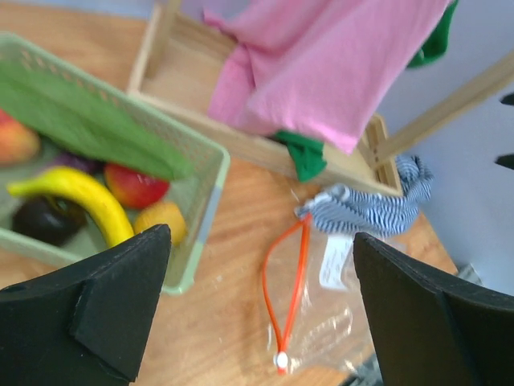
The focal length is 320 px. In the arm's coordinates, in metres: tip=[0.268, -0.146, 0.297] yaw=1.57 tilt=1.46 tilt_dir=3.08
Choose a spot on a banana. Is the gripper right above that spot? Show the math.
Banana: pixel (61, 181)
Spot straight below the gripper: (143, 328)
Offset right in the image ≈ -0.126 m
Offset up in the image ≈ 0.123 m
Image right, in the arm's axes = (cos(yaw), sin(yaw)) = (cos(1.57), sin(1.57)) = (0.001, 1.000)
Image up, in the arm's axes = (-sin(yaw), cos(yaw)) = (-1.000, 0.001)
Move = offset right × image right + offset up × image up = -0.126 × (0.001, 1.000) + 0.123 × (-1.000, 0.001) = (-0.123, -0.126) m
New position = tip + move = (0.268, -0.146) + (-0.123, -0.126) = (0.145, -0.272) m
Length of the move = √((-0.123)² + (-0.126)²) = 0.176 m
Lined up (within 0.02 m)? 0.176 ≥ 0.02, so no
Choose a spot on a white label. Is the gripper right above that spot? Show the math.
White label: pixel (340, 244)
Spot straight below the gripper: (143, 328)
Offset right in the image ≈ 0.223 m
Offset up in the image ≈ 0.120 m
Image right, in the arm's axes = (cos(yaw), sin(yaw)) = (cos(1.57), sin(1.57)) = (0.001, 1.000)
Image up, in the arm's axes = (-sin(yaw), cos(yaw)) = (-1.000, 0.001)
Move = offset right × image right + offset up × image up = 0.223 × (0.001, 1.000) + 0.120 × (-1.000, 0.001) = (-0.120, 0.223) m
New position = tip + move = (0.268, -0.146) + (-0.120, 0.223) = (0.148, 0.077) m
Length of the move = √((-0.120)² + 0.223²) = 0.253 m
Lined up (within 0.02 m)? 0.253 ≥ 0.02, so no
